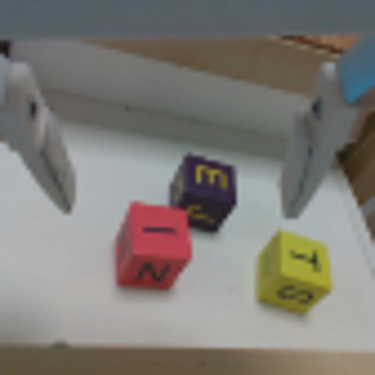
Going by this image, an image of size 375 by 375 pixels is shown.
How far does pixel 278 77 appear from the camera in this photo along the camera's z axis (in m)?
0.324

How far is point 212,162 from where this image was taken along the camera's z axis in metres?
0.313

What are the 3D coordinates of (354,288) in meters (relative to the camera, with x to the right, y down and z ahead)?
(0.117, 0.072, 0.339)

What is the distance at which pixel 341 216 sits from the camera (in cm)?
38.4

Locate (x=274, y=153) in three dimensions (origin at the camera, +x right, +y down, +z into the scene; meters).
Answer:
(0.070, -0.029, 0.401)

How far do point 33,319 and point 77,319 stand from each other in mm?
23

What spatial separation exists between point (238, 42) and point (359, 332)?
206 mm

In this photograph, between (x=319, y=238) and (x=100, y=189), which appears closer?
(x=100, y=189)

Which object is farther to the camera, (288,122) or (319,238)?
(288,122)

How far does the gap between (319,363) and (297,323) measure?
81mm

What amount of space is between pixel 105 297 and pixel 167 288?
0.123 feet

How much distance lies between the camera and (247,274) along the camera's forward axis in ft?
1.022

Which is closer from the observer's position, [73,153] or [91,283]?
[91,283]

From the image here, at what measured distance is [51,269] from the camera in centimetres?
26.5

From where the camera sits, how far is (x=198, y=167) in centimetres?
30.6

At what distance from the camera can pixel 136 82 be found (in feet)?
1.151

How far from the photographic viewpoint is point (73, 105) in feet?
1.148

